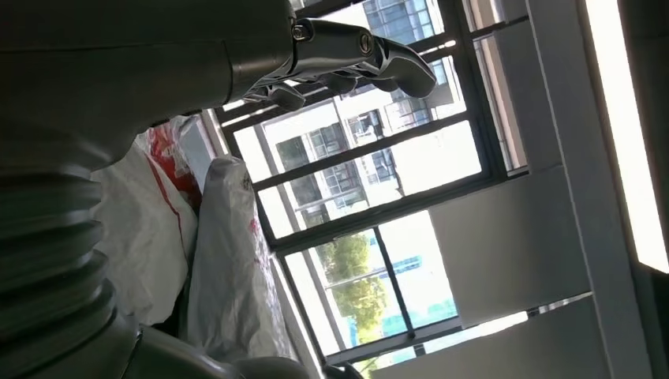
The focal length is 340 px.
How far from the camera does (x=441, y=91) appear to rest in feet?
9.687
